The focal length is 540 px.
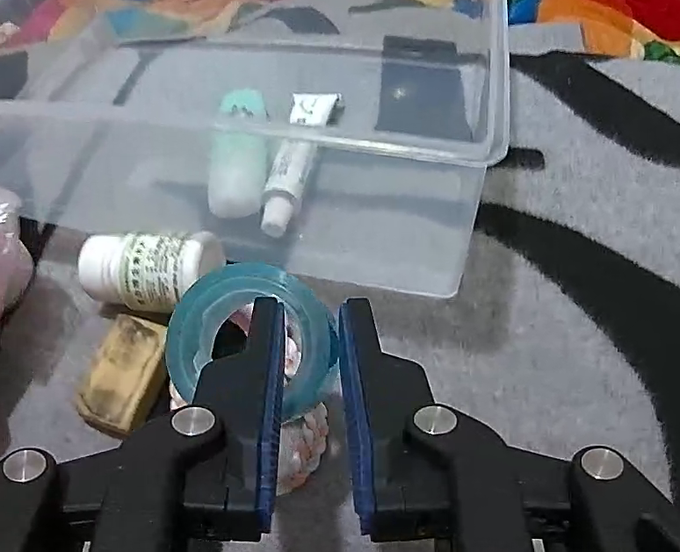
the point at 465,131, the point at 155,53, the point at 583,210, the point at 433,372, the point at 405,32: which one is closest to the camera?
the point at 433,372

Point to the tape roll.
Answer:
(227, 330)

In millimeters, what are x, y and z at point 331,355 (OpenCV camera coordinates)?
(-2, 18, 124)

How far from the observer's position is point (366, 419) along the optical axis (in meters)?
0.09

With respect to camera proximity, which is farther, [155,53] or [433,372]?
[155,53]

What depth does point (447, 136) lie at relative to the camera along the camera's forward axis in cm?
23.1

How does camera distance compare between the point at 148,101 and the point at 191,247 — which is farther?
the point at 148,101

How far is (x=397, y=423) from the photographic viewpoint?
0.274ft

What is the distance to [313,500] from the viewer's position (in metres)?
0.15

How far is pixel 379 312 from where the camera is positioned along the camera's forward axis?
0.611 feet

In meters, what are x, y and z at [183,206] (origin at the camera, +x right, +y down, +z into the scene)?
(-0.054, -0.023, 0.179)

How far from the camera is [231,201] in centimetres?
16.8

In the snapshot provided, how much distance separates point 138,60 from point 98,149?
0.16 metres

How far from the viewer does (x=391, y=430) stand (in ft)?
0.27

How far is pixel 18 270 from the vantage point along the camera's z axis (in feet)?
0.62

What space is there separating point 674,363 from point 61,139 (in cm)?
22.2

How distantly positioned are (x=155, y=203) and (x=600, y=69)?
0.770 ft

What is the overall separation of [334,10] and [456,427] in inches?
9.64
